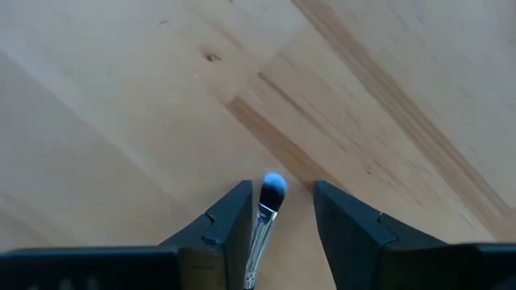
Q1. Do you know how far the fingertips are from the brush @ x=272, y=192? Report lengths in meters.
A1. 0.009 meters

